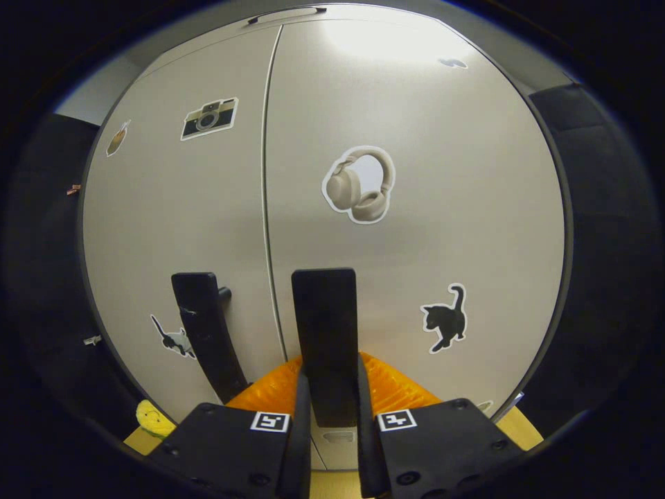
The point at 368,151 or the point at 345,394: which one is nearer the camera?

point at 345,394

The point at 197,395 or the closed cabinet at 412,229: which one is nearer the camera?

closed cabinet at 412,229

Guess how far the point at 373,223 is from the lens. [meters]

0.126

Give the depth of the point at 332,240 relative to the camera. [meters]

0.128

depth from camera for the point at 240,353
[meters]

0.140

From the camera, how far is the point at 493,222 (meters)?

0.122

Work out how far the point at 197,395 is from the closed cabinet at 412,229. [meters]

0.274

